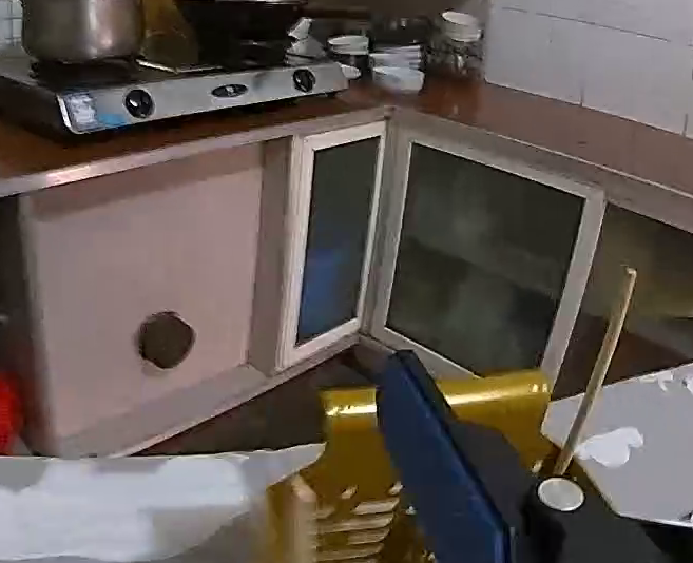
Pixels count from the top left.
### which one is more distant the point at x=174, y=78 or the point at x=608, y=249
point at x=608, y=249

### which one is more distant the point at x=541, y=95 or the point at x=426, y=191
point at x=541, y=95

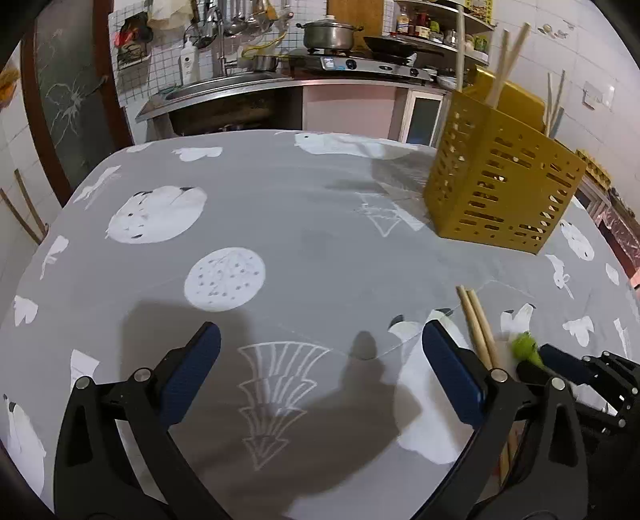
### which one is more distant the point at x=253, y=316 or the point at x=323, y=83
point at x=323, y=83

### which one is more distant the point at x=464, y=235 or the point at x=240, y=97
point at x=240, y=97

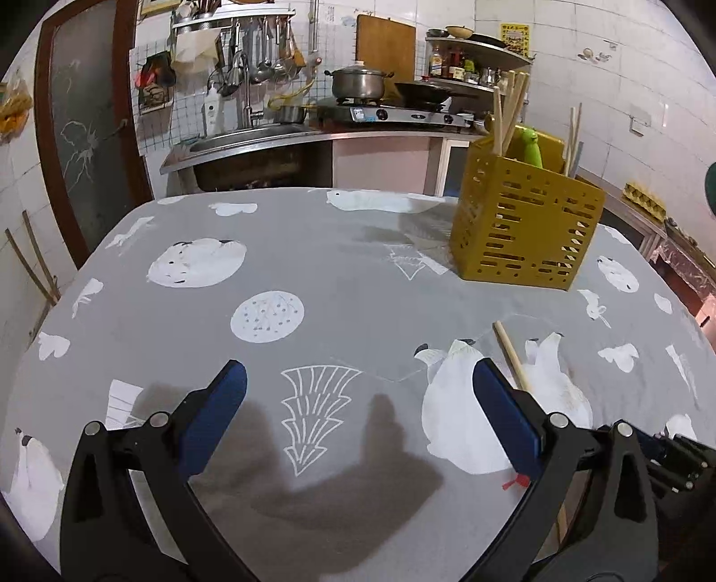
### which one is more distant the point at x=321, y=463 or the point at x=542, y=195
point at x=542, y=195

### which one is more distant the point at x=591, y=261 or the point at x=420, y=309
point at x=591, y=261

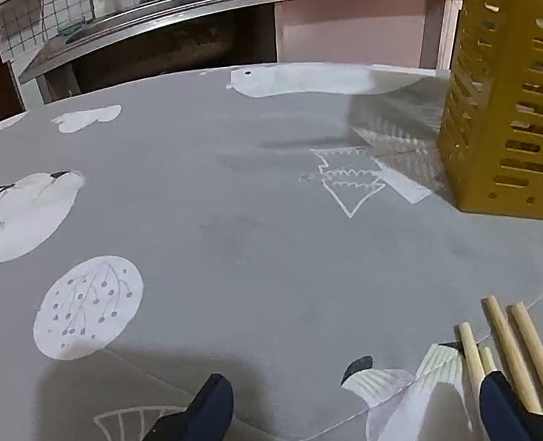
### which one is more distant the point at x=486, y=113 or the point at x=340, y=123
point at x=340, y=123

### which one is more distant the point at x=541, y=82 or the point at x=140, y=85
point at x=140, y=85

